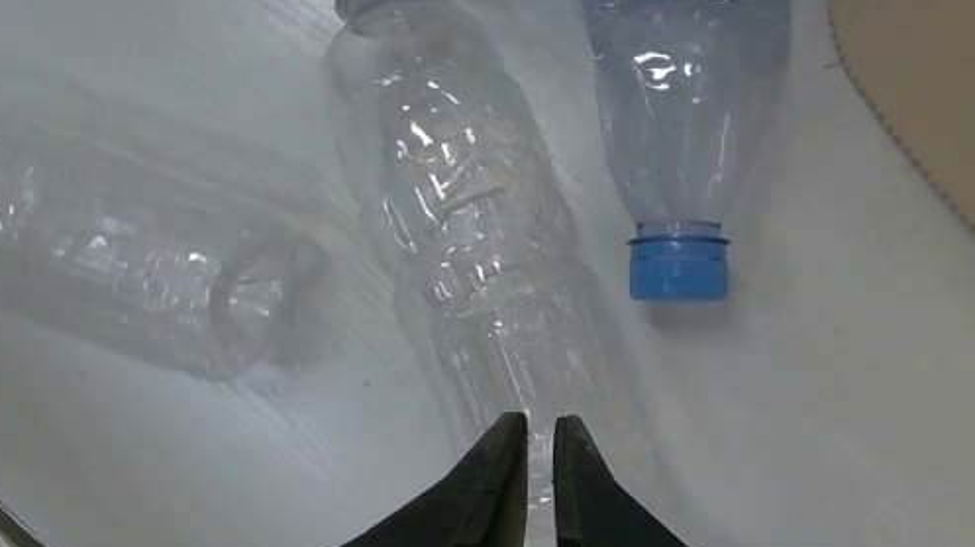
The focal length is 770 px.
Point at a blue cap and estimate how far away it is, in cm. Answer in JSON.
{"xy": [679, 267], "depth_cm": 24.5}
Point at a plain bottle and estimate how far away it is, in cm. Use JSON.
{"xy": [456, 185], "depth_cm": 25.5}
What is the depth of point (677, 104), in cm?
24.5
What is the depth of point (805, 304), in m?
0.283
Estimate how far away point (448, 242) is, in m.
0.259
